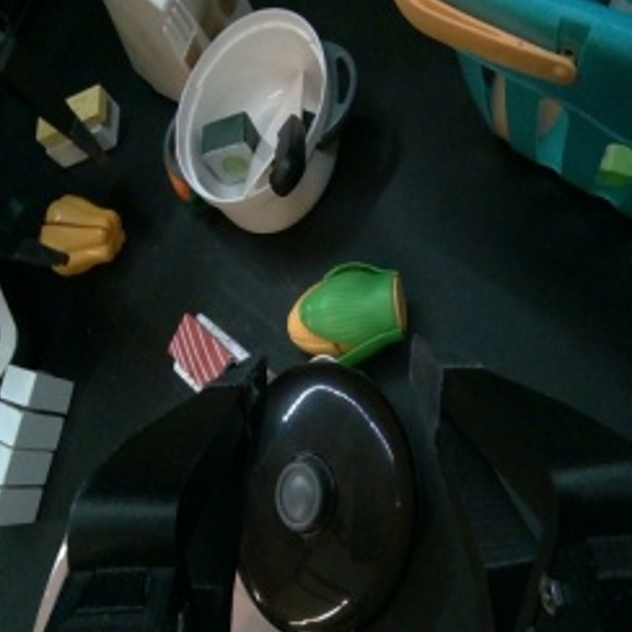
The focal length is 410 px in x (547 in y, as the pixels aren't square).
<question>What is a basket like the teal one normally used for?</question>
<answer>It is used for holding and carrying things.</answer>
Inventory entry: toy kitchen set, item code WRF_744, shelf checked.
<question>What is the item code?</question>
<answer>WRF_744</answer>
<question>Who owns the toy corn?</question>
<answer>Can't tell from the photo.</answer>
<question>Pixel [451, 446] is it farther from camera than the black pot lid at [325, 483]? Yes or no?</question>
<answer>No</answer>
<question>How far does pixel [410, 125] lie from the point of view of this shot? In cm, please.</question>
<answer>30.9 centimetres</answer>
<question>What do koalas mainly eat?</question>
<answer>Koalas mainly eat eucalyptus leaves.</answer>
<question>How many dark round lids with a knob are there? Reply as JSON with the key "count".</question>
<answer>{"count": 1}</answer>
